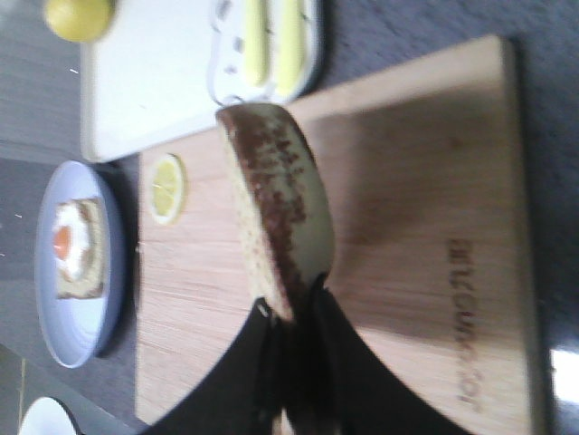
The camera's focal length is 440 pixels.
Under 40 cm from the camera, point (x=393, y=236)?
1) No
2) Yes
2
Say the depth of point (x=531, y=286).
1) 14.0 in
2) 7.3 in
2
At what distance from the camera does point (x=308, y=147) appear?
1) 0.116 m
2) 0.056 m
1
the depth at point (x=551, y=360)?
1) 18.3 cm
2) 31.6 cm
1
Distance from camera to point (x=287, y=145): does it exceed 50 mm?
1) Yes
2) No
1
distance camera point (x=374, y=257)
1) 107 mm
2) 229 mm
2
